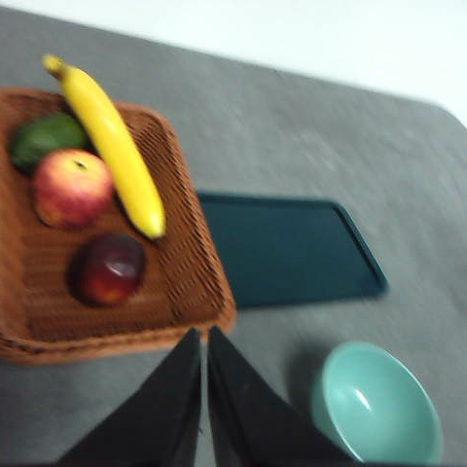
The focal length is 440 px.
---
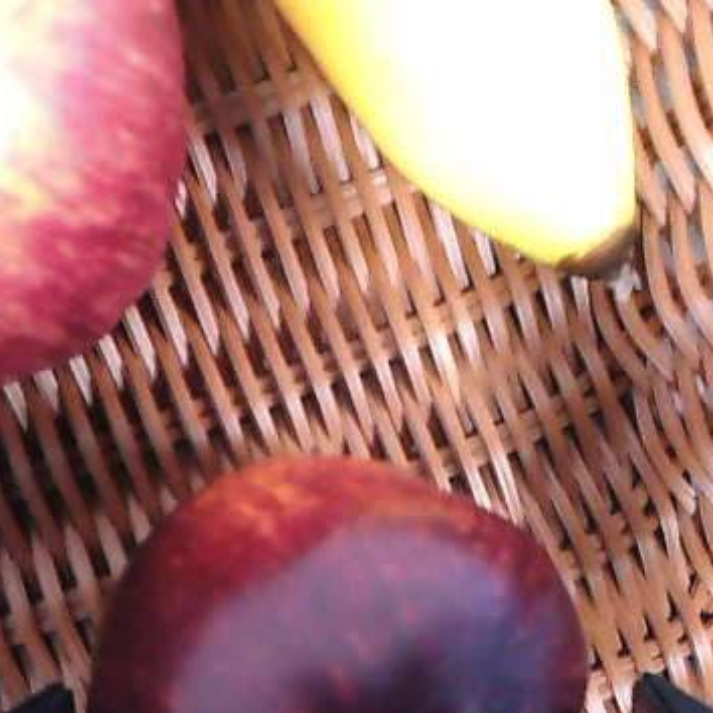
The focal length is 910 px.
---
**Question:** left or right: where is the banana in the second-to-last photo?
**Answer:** Left

